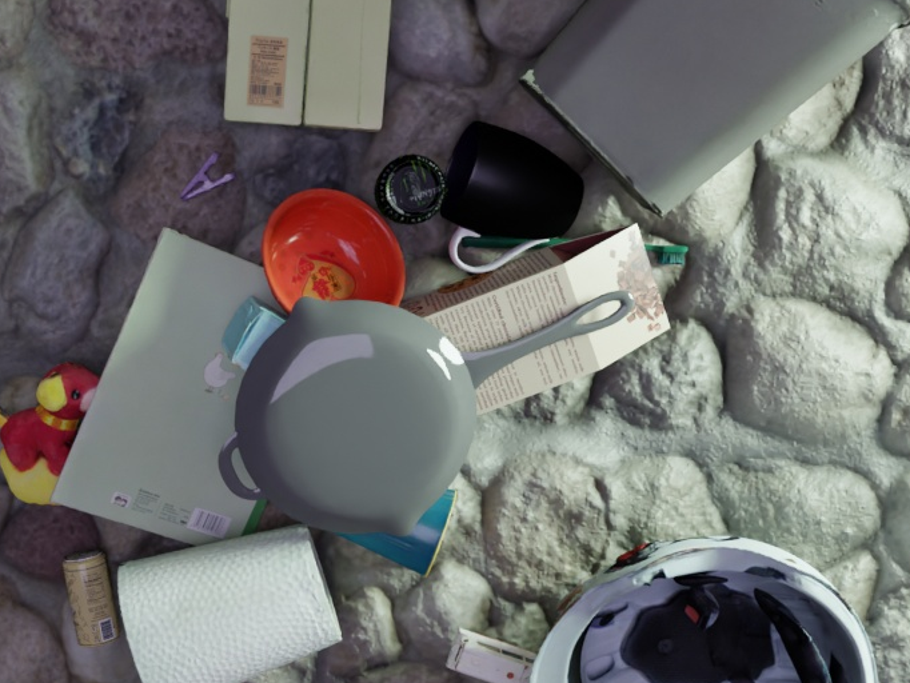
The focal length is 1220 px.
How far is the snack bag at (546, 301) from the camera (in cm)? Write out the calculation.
Edge pixels: (416, 313), (637, 226)
True size ≈ 19.7 cm
Size in pixels = √((637 - 416)² + (313 - 226)²) = 238 px
Distance from the camera = focal length · true size / size in pixels = 1220 · 19.7 / 238 = 101.0 cm
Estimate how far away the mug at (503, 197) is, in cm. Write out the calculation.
Edge pixels: (483, 120), (483, 272)
True size ≈ 12.5 cm
Size in pixels = 272 - 120 = 152 px
Distance from the camera = focal length · true size / size in pixels = 1220 · 12.5 / 152 = 100.3 cm
